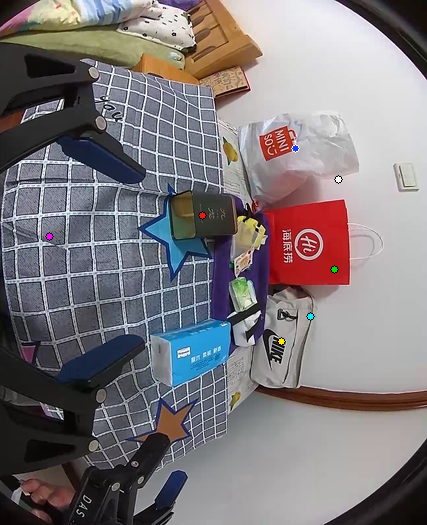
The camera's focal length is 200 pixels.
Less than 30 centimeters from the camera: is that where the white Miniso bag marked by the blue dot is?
no
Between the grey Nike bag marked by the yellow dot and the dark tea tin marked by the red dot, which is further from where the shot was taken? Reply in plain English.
I think the grey Nike bag.
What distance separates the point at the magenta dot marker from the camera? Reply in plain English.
Approximately 20.3 centimeters.
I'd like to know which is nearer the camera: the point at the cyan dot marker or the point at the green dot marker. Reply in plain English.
Pretty sure it's the point at the green dot marker.
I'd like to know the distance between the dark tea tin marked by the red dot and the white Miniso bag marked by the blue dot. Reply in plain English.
Straight line: 31.5 centimeters.
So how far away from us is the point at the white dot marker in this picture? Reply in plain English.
Close to 49.7 centimeters.
